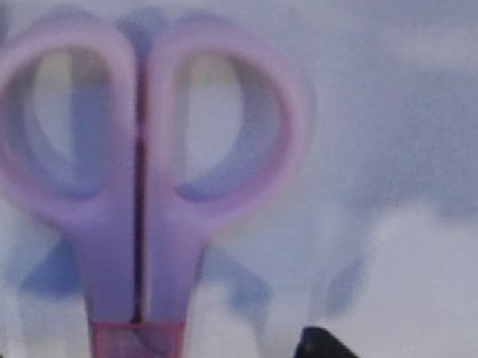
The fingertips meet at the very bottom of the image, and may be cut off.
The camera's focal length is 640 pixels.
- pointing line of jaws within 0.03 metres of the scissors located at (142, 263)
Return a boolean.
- True
